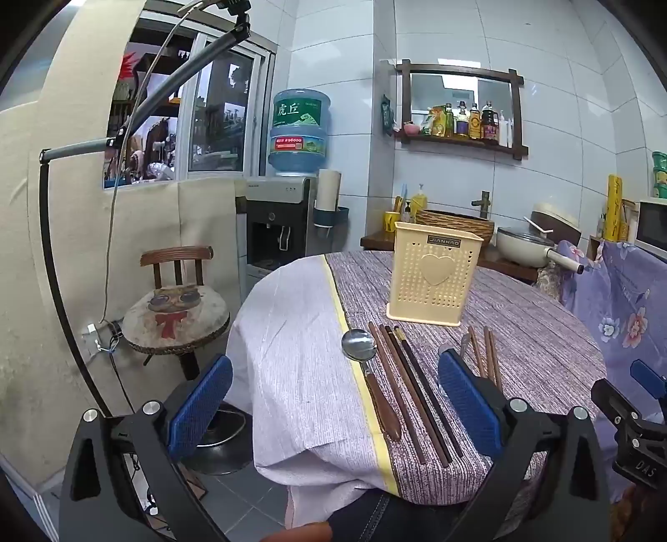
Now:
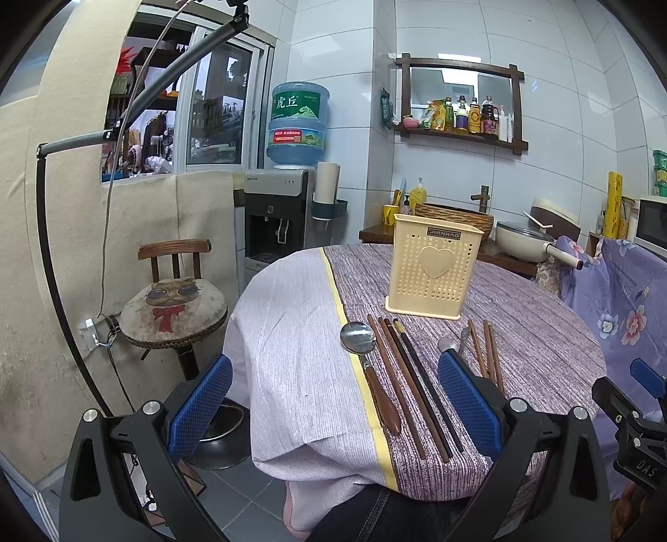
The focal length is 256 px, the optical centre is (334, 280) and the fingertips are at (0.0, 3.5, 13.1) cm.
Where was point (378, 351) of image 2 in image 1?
[379, 358]
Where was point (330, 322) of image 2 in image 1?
[332, 330]
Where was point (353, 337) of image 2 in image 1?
[354, 345]
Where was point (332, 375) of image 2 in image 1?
[333, 382]
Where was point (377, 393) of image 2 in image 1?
[377, 399]
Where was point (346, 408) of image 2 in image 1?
[347, 414]
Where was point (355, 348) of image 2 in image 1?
[356, 355]
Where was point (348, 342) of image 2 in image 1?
[349, 349]
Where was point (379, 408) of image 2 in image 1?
[379, 414]
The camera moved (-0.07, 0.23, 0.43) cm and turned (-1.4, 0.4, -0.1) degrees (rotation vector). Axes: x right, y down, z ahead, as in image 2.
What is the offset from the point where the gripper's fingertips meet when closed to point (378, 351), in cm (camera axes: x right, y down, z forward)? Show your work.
Same point in image 1: (379, 358)
Lens distortion: small
Corrected for the turn = (379, 358) rotated by (1.4, -0.4, 0.1) degrees = (377, 351)
Parallax in x = 377 - 378 = -1 px, too small to triangulate
Estimated depth ≈ 31.1 cm
Right of the camera ≈ 5.5 cm
Down from the camera ≈ 9.0 cm
Offset = (right, down, depth) - fingertips = (5.5, 9.0, 31.1) - (0.0, 3.5, 13.1) = (5.5, 5.5, 18.0) cm
Is that point where the fingertips would close? no
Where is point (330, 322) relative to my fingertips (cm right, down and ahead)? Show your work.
Same point in image 1: (332, 330)
Lens distortion: small
Corrected for the turn = (332, 330) rotated by (1.4, -0.4, 0.1) degrees = (330, 324)
Parallax in y = 324 - 322 = 2 px, too small to triangulate
Estimated depth ≈ 36.9 cm
Right of the camera ≈ -0.5 cm
Down from the camera ≈ 6.2 cm
Offset = (right, down, depth) - fingertips = (-0.5, 6.2, 36.9) - (0.0, 3.5, 13.1) = (-0.5, 2.7, 23.8) cm
Is that point where the fingertips would close? no
